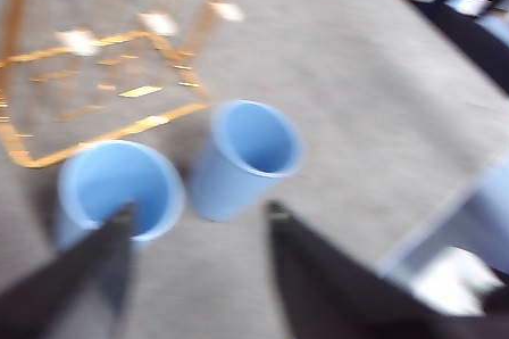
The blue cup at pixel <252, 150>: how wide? 7.6 centimeters
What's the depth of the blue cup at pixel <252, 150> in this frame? 50.6 centimeters
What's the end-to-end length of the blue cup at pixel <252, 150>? 12.1 centimeters
